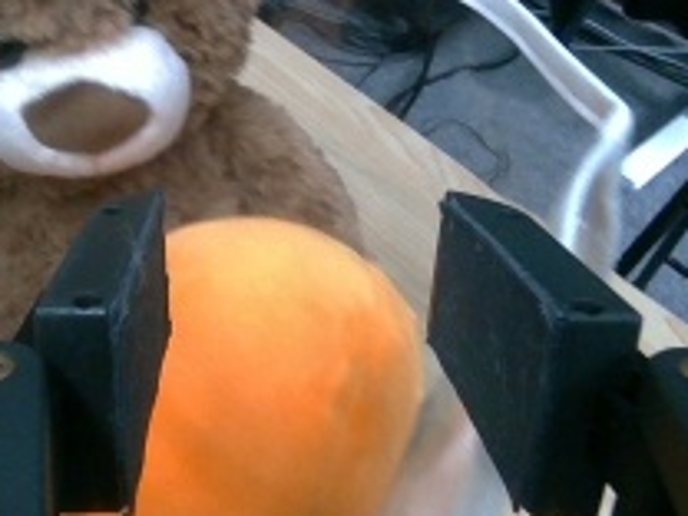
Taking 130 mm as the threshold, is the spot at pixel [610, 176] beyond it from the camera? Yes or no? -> Yes.
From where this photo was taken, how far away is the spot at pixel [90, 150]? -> The spot at pixel [90, 150] sits about 19.1 cm away.
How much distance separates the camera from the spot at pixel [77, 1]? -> About 17.5 cm from the camera.
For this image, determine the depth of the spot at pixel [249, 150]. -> Estimated at 27.5 cm.
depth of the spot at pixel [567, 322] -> Its depth is about 7.7 cm.
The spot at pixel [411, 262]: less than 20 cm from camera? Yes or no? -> No.
